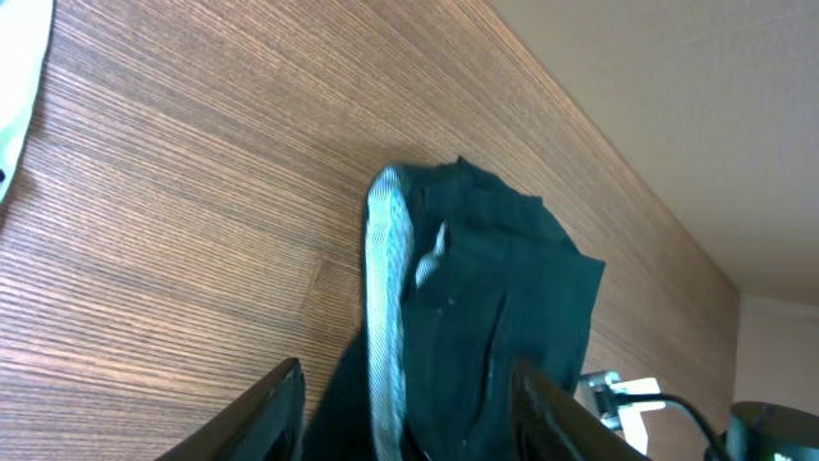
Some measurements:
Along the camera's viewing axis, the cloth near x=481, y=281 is 29 cm out.
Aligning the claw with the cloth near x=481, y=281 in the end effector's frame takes 5 cm right and 9 cm down.
